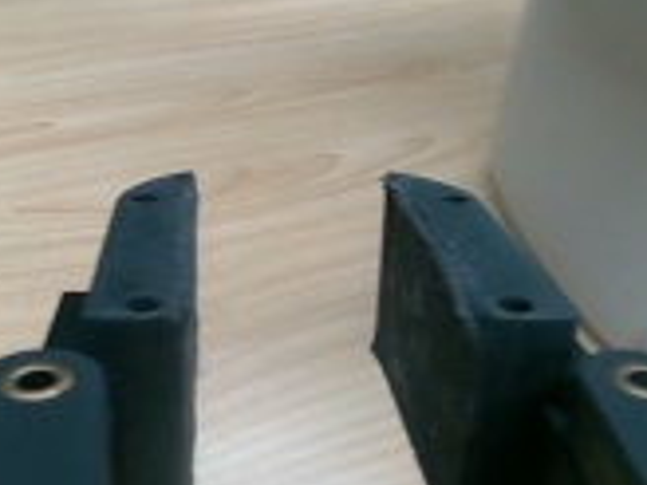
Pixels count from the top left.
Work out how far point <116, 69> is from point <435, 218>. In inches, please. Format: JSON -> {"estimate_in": 14.0}
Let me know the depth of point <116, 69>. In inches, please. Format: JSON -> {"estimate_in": 16.5}
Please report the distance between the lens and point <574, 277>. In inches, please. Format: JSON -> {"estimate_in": 13.0}
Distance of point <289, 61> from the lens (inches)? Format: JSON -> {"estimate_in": 17.5}
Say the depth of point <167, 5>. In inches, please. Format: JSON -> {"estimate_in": 18.8}
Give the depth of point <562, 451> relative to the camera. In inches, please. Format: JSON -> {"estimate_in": 3.0}
